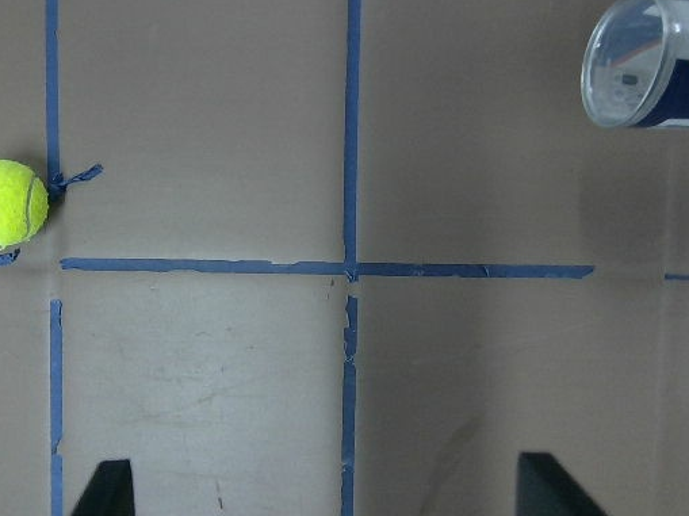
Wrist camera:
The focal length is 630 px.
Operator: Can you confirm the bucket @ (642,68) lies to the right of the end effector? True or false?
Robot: True.
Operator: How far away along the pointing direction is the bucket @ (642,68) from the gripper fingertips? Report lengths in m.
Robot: That'd be 0.229 metres.
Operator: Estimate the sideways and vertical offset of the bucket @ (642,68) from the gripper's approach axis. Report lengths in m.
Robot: You'd move 0.210 metres to the right and 0.141 metres up.
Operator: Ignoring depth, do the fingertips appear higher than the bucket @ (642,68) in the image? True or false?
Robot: False.
